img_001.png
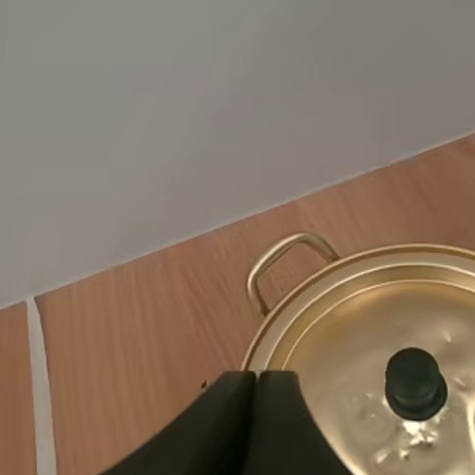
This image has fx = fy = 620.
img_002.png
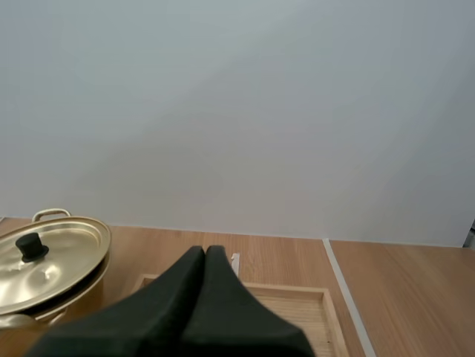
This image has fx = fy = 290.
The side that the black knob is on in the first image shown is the right.
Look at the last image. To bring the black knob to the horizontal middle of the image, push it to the right.
